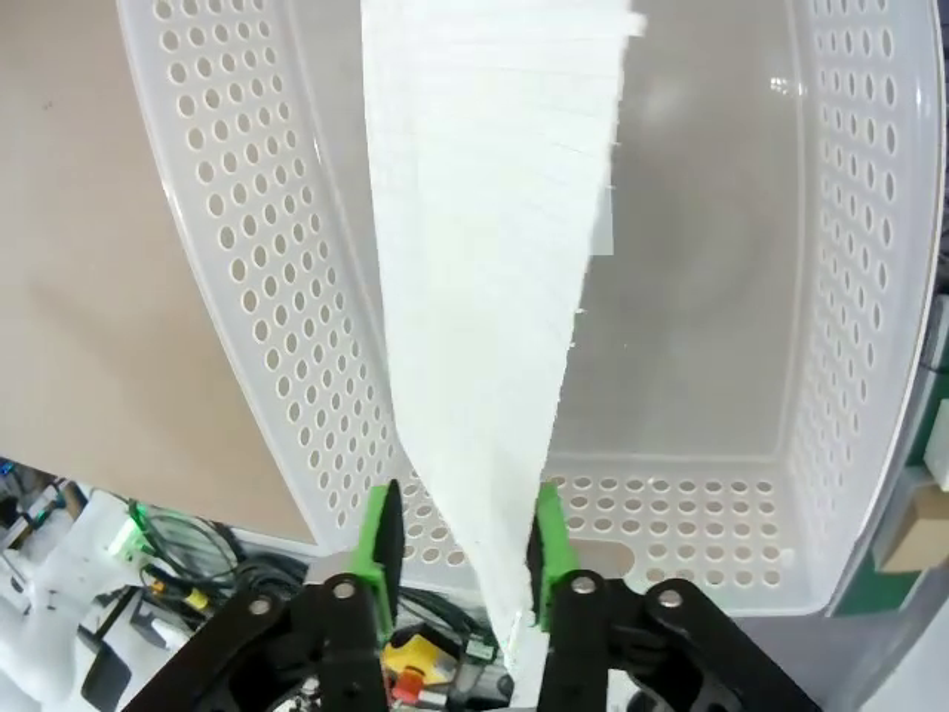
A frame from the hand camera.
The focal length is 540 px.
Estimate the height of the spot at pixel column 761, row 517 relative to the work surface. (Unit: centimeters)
3.0 cm
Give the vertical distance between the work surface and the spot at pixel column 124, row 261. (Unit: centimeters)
0.0 cm
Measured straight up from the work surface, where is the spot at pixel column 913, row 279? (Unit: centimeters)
7.1 cm
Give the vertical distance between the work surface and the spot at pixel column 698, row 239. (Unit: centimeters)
0.0 cm
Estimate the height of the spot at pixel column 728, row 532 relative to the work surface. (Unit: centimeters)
3.9 cm
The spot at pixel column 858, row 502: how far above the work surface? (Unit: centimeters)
7.0 cm
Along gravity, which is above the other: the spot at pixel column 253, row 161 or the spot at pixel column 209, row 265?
The spot at pixel column 209, row 265
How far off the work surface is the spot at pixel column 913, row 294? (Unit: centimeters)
7.1 cm
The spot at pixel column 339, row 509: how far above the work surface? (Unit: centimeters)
6.2 cm
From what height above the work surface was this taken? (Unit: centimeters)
19.2 cm
